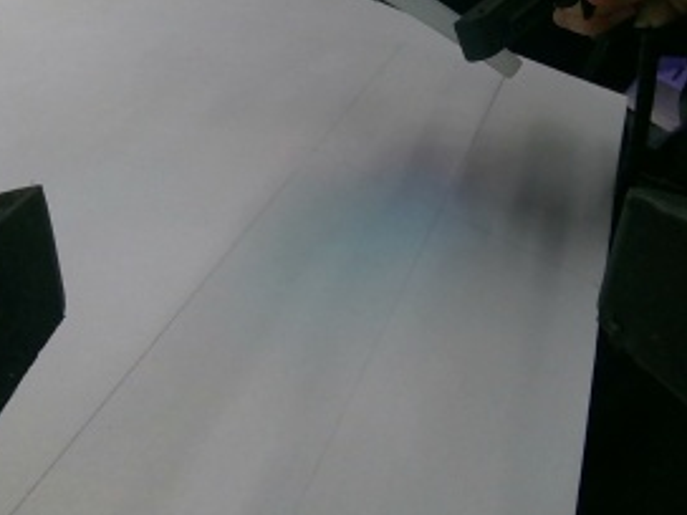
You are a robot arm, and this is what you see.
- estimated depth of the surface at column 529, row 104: 0.474 meters.
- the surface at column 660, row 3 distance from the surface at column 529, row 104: 0.161 meters.
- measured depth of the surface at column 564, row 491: 0.255 meters.
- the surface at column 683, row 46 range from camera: 0.335 meters.
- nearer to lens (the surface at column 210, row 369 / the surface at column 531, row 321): The surface at column 210, row 369.
